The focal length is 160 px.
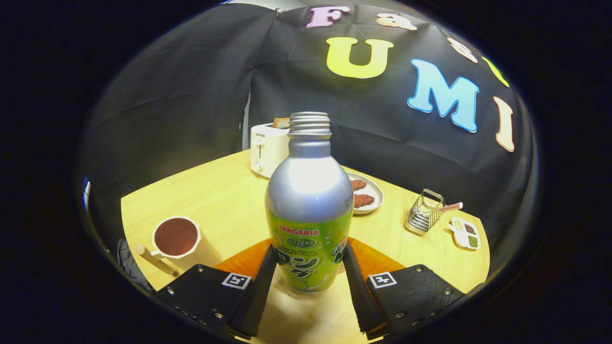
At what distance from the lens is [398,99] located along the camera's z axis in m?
0.451

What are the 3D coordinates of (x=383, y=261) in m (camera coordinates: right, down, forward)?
(0.054, 0.071, 0.091)

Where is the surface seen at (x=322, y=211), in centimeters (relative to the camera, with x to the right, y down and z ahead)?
(0.7, 2.1, 8.4)

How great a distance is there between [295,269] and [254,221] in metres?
0.234

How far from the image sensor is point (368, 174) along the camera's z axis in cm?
63.4

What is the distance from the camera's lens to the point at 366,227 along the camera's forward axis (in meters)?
0.330

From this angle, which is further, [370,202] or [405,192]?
[405,192]

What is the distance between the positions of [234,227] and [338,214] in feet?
0.934

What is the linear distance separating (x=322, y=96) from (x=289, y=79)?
24.3cm

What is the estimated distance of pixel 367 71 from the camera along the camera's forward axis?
46.0cm

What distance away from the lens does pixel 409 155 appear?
51.5cm

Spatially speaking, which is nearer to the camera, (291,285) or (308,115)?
(308,115)

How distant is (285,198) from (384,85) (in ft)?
2.102

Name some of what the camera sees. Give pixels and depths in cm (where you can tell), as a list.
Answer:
- white toaster (267, 148): 41.9 cm
- white cup (176, 237)
- small divided dish (464, 233)
- wire holder (424, 214)
- green label (309, 252): 9.5 cm
- pale wooden table (215, 191): 39.4 cm

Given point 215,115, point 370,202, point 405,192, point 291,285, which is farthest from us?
point 215,115

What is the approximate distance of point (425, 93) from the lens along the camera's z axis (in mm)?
377

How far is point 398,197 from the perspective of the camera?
17.83 inches

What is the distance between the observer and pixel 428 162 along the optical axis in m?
0.476
